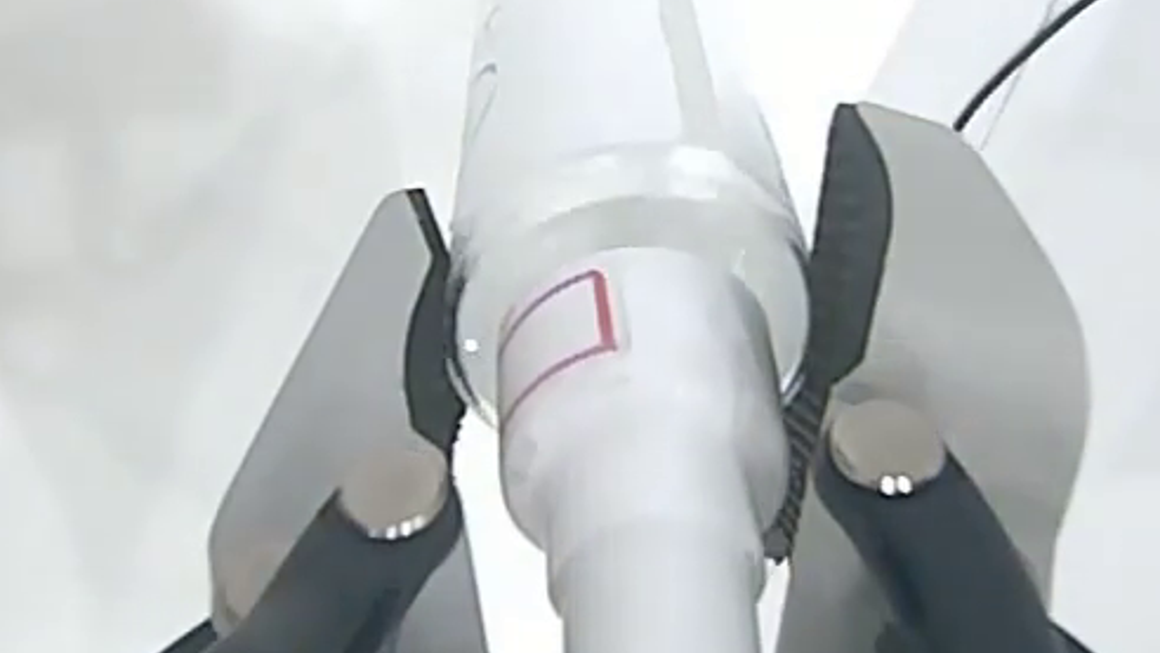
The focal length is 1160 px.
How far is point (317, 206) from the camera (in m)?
0.26
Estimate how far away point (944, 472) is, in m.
0.09
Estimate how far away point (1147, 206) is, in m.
1.11
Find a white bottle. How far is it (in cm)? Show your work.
Pixel: (628, 241)
Edges: (461, 353), (804, 331)
Size in the image = sqrt((804 - 461)^2 + (353 - 331)^2) = 344 px
Physical size: about 3.3 cm
Distance from the camera = focal length * physical size / size in the image = 1160 * 3.3 / 344 = 11.1 cm
